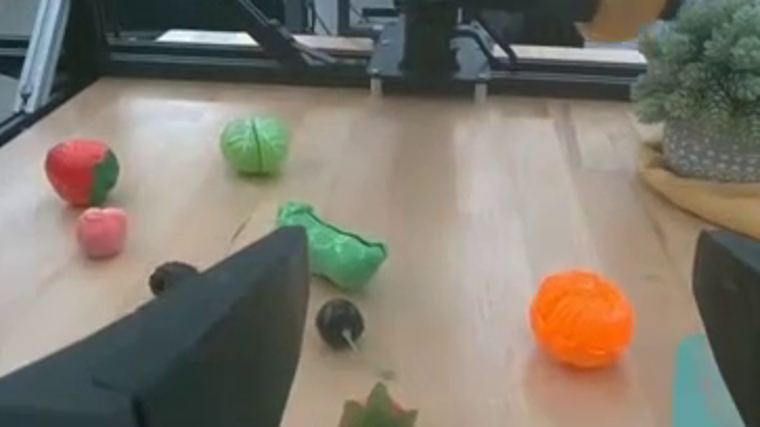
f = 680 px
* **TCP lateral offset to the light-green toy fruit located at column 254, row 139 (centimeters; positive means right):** -15
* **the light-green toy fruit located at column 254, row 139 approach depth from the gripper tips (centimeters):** 39
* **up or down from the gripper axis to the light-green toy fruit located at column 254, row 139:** down
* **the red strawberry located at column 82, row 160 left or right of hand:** left
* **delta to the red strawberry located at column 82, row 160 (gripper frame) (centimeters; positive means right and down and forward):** [-25, 11, 34]
